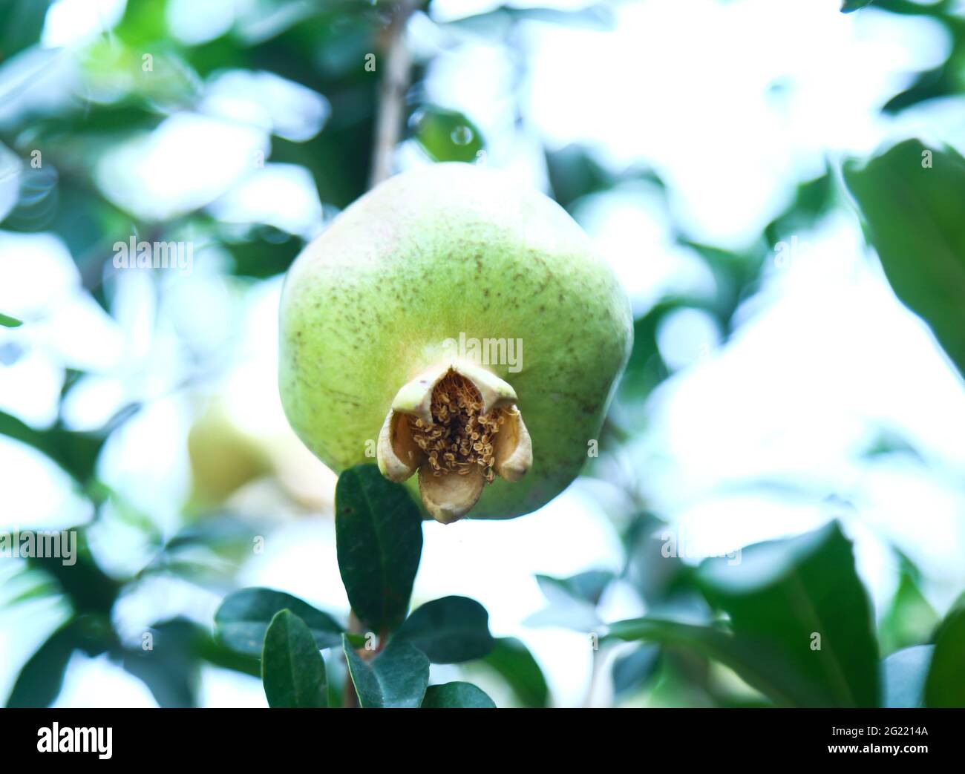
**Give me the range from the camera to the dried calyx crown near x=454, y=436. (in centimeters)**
Approximately 29.8 cm.

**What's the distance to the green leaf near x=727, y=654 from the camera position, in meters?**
About 0.297 m.

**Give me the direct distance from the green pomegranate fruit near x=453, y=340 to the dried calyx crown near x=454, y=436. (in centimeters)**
Around 2.1 cm, point to point.

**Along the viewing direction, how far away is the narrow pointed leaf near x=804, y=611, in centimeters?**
The depth is 29.1 cm.

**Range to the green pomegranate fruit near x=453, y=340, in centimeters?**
Its depth is about 29.5 cm.

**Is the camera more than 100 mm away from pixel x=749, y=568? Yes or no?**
Yes

